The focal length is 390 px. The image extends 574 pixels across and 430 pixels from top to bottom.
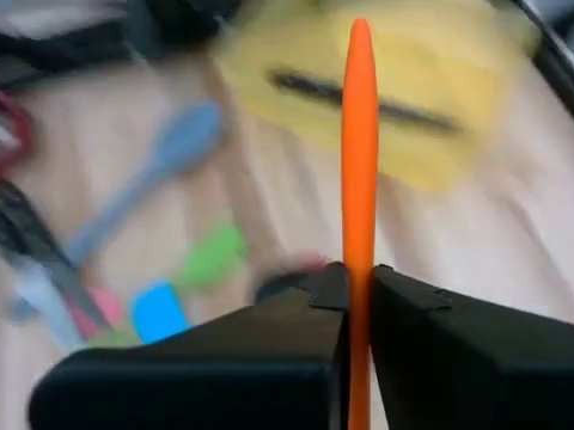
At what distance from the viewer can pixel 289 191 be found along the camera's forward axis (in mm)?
382

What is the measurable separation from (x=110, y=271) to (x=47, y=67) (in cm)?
26.3

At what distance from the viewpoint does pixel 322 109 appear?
1.110 ft

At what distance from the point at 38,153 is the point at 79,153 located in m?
0.048

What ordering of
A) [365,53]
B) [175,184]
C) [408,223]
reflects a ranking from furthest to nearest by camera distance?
1. [175,184]
2. [408,223]
3. [365,53]

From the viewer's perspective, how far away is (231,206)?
1.261 ft

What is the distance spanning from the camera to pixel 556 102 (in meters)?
0.376

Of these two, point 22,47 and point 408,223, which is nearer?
point 408,223

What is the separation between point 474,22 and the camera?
1.245ft

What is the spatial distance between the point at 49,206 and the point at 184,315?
0.641ft

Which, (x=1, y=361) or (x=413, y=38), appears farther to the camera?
(x=413, y=38)

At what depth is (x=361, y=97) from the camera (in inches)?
4.26

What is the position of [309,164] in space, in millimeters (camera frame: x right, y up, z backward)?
(23, 51, -391)

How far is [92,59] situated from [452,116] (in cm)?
41.1

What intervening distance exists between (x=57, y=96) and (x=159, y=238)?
24.0 centimetres

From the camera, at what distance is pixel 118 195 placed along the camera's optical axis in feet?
1.291

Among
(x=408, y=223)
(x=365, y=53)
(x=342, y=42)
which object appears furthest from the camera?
(x=342, y=42)

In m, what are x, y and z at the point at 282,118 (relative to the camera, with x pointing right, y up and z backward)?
(-0.003, 0.097, -0.396)

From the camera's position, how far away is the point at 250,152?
0.406m

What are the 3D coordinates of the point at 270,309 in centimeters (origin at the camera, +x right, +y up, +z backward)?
(-0.3, -1.6, -6.4)

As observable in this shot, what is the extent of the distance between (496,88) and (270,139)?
0.220 meters

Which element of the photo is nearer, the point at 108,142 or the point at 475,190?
the point at 475,190

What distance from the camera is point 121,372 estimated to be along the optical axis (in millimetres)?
38
